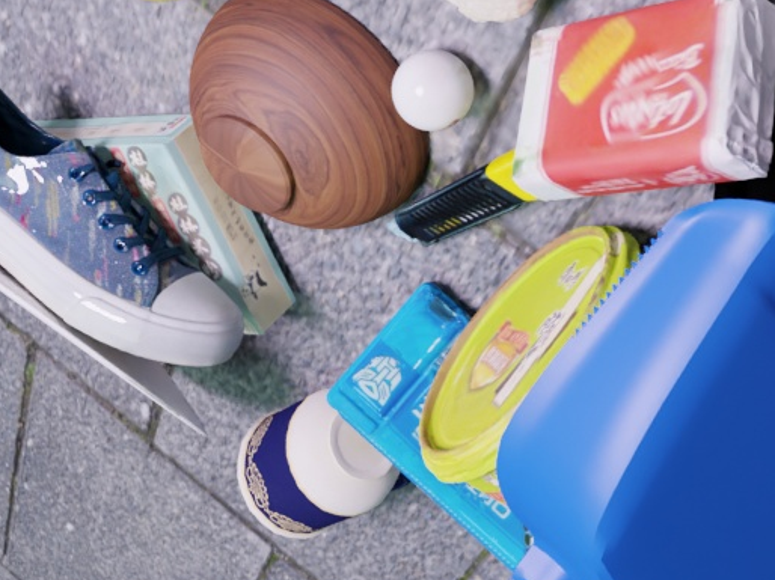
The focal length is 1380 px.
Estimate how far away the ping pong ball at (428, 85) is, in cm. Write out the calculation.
Opposite edges: (390, 90), (476, 90)
Real size ≈ 4.2 cm
Size in pixels = 476 − 390 = 86 px
Distance from the camera = focal length × real size / size in pixels = 1380 × 4.2 / 86 = 67.4 cm
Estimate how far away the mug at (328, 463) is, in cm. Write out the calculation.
Opposite edges: (262, 417), (354, 517)
Real size ≈ 8.8 cm
Size in pixels = √((354 − 262)² + (517 − 417)²) = 136 px
Distance from the camera = focal length × real size / size in pixels = 1380 × 8.8 / 136 = 89.3 cm
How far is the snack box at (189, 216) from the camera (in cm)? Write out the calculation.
Opposite edges: (49, 119), (263, 334)
Real size ≈ 19.8 cm
Size in pixels = √((263 − 49)² + (334 − 119)²) = 303 px
Distance from the camera = focal length × real size / size in pixels = 1380 × 19.8 / 303 = 90.2 cm
